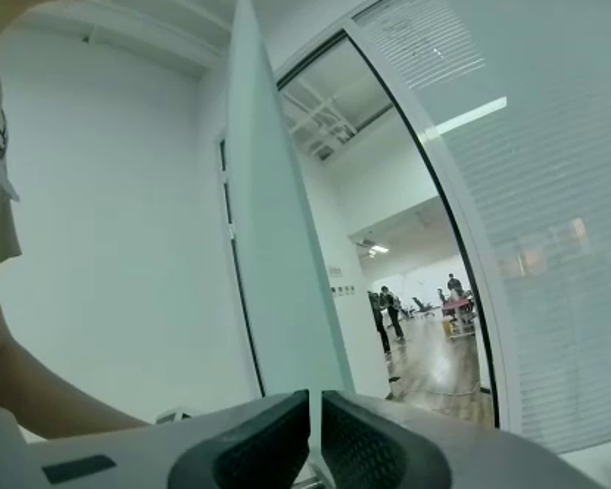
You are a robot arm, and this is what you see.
Q1. Tell me which of the spot at pixel x=420, y=371 and the spot at pixel x=223, y=368 is more distant from the lens. Format: JSON
A1. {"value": "spot at pixel x=420, y=371"}

Q2. Tell me which of the spot at pixel x=314, y=173 and the spot at pixel x=240, y=352 is more distant from the lens. Format: JSON
A2. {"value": "spot at pixel x=314, y=173"}

Q3. Tell me which of the spot at pixel x=452, y=395 and the spot at pixel x=454, y=202 is more distant from the lens. Format: JSON
A3. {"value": "spot at pixel x=452, y=395"}

